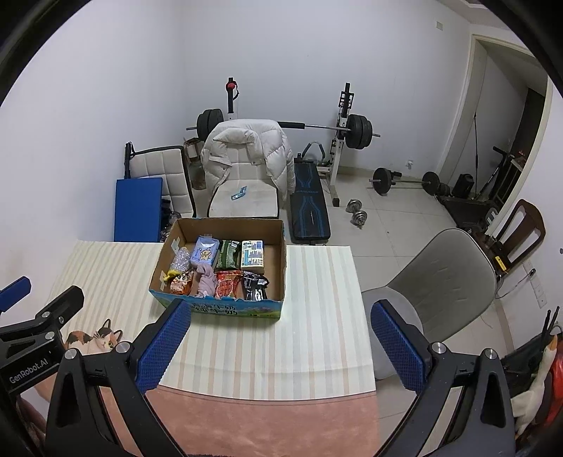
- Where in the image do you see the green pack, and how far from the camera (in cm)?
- (x=228, y=254), 58 centimetres
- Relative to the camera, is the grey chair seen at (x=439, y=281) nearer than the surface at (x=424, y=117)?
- Yes.
